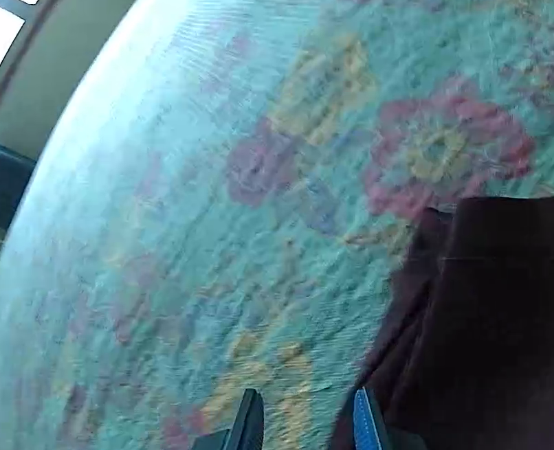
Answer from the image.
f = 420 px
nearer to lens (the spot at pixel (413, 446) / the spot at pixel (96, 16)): the spot at pixel (413, 446)
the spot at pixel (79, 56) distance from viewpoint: 2.6 meters
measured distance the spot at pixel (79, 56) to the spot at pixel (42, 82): 0.3 meters
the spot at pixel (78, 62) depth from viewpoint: 2.6 meters
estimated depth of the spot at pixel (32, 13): 2.3 meters
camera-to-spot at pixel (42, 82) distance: 2.5 meters
